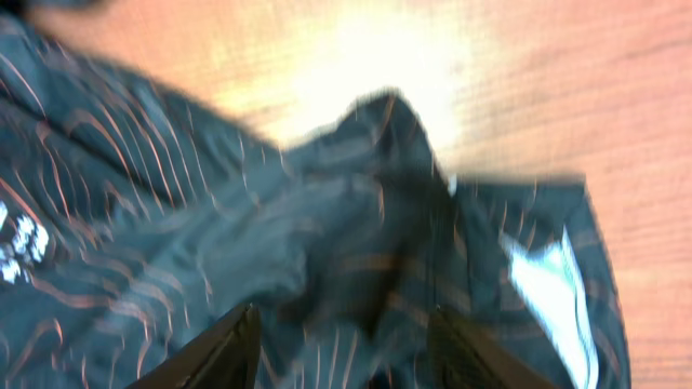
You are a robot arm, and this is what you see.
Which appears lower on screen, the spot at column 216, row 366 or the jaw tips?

The spot at column 216, row 366

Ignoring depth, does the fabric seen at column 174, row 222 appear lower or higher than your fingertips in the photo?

Higher

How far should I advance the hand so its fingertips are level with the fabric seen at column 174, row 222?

5 in

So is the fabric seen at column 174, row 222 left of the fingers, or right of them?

Left

